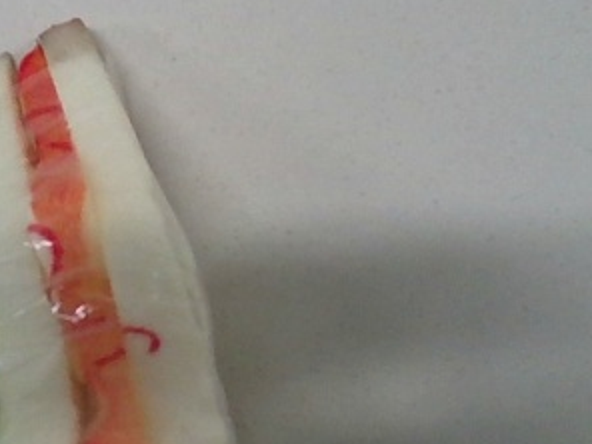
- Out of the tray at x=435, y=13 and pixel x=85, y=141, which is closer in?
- pixel x=85, y=141
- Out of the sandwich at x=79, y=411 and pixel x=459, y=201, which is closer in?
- the sandwich at x=79, y=411
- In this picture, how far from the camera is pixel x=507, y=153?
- 19.9 cm
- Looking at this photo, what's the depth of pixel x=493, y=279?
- 20.1 cm
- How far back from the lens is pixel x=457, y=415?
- 20.2 cm
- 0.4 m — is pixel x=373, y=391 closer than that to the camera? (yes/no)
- yes
